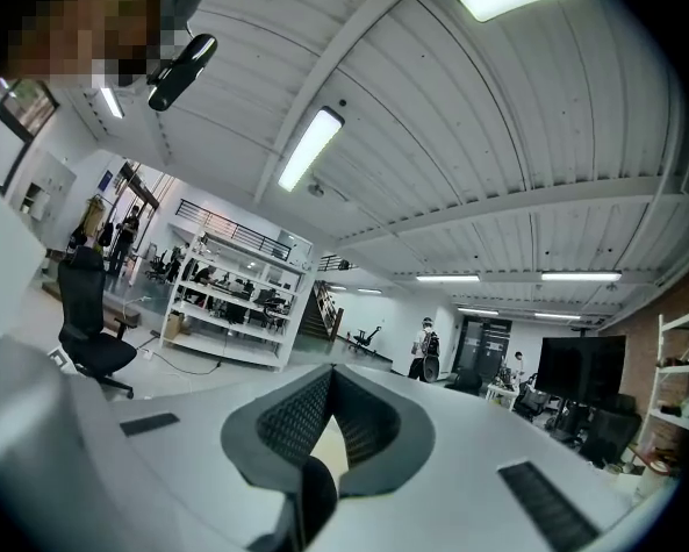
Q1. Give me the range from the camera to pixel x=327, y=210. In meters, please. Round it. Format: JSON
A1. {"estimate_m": 3.02}

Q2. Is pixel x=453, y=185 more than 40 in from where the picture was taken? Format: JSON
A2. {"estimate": true}

